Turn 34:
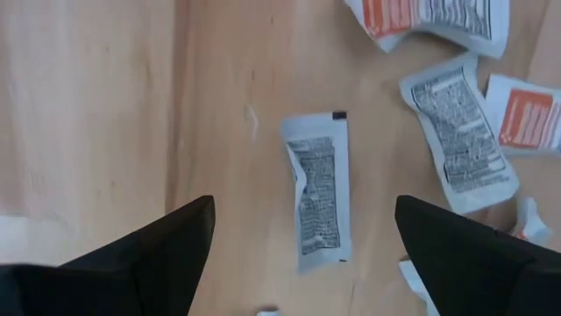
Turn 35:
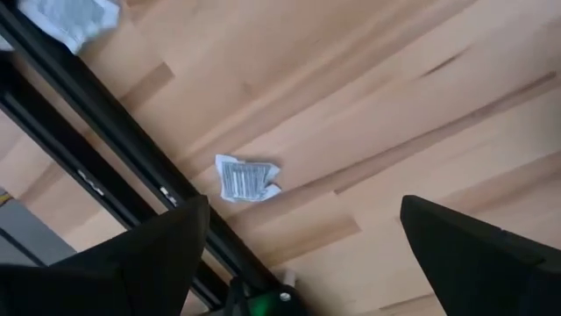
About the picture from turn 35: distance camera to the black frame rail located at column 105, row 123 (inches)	8.3
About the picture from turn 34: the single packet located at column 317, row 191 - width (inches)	0.9
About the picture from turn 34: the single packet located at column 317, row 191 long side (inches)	2.6
